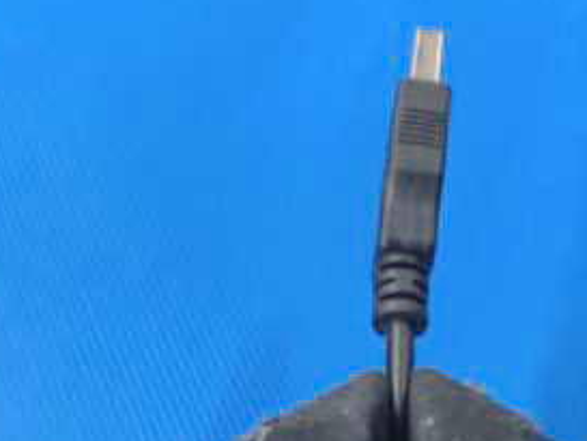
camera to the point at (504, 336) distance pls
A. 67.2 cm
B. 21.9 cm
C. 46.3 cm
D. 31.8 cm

B. 21.9 cm

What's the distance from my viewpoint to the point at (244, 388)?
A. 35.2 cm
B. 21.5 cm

B. 21.5 cm

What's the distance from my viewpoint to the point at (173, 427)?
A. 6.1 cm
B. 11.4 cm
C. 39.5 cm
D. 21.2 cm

D. 21.2 cm

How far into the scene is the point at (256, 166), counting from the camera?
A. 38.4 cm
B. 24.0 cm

B. 24.0 cm

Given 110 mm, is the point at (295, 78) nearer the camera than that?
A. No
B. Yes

A. No

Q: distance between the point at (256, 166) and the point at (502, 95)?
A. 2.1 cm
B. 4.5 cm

B. 4.5 cm

